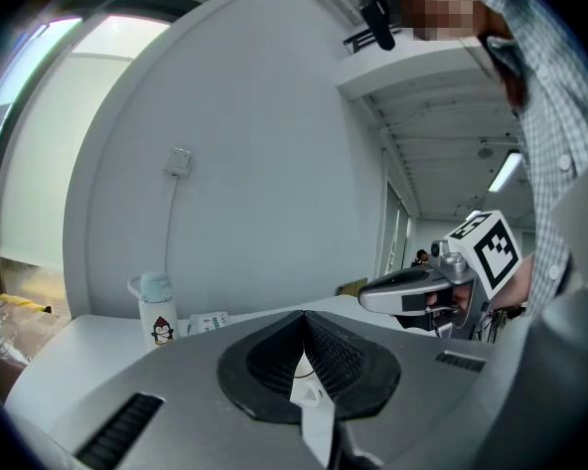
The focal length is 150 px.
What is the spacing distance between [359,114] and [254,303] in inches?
70.40

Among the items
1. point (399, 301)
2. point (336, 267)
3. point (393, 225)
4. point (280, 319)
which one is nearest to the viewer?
point (280, 319)

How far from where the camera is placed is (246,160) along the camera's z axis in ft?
1.847

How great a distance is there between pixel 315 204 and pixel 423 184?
3.105m

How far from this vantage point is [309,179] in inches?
31.23

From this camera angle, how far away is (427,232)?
351.8 cm

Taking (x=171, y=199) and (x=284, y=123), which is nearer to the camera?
(x=171, y=199)

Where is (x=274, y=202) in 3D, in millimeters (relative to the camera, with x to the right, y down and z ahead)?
(-87, -148, 664)

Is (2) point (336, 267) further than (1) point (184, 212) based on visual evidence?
Yes

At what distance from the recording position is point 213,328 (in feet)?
0.963

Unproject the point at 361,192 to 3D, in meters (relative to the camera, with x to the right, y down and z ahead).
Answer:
(0.581, -0.376, 1.214)

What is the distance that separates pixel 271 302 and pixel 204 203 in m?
0.528

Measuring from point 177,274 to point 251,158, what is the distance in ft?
1.718

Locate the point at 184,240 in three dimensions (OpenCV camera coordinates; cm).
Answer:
(-37.2, 1.8, 44.5)

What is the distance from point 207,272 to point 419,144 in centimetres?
266.4

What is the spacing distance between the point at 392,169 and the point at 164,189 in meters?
2.677

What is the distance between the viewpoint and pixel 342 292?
1071 mm

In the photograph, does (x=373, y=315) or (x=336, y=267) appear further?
(x=336, y=267)

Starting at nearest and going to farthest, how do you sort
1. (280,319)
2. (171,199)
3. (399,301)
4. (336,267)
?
(280,319), (399,301), (171,199), (336,267)

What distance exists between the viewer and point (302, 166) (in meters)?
0.755

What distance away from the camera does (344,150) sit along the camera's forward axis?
1.008 m

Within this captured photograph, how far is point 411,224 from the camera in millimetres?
3718

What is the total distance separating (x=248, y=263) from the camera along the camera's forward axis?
1.971ft
